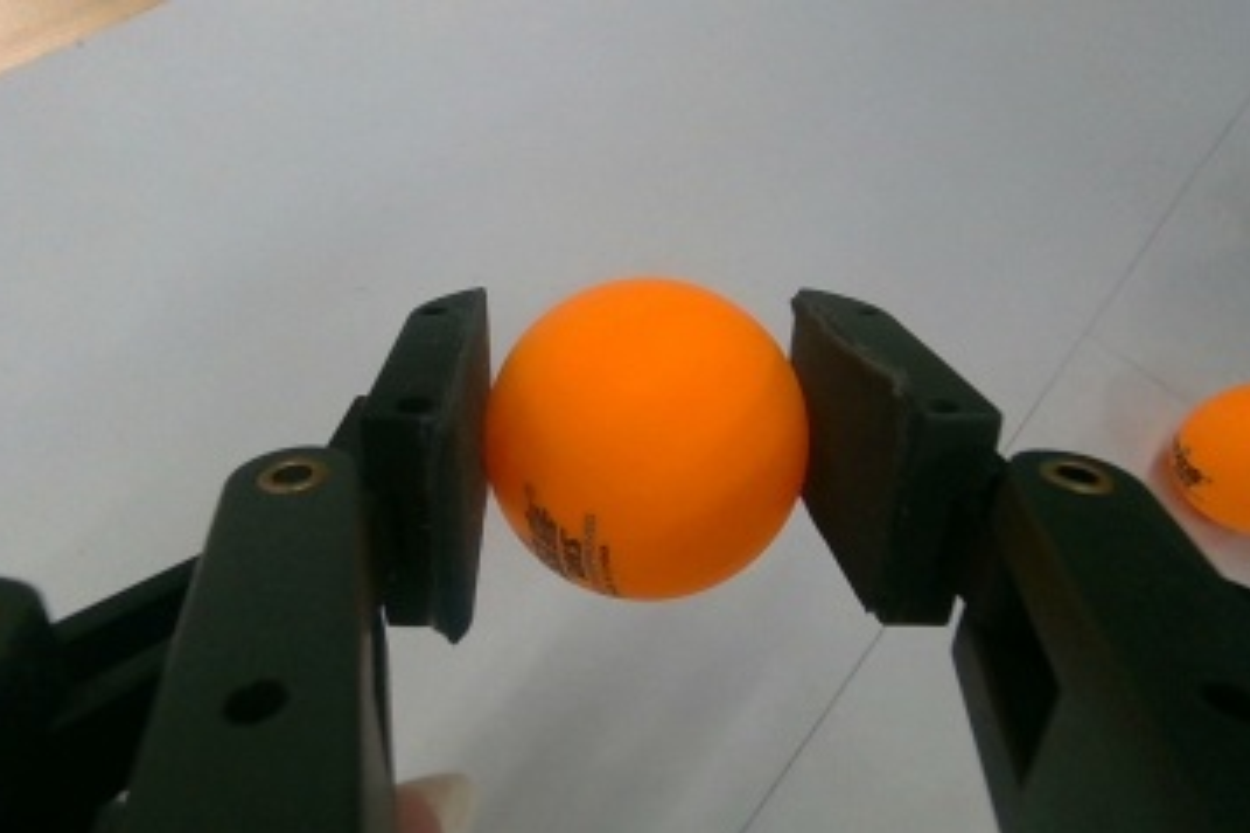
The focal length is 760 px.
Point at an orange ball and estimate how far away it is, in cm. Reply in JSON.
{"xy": [646, 439], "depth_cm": 9.6}
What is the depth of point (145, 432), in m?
0.184
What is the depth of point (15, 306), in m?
0.197
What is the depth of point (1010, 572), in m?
0.075
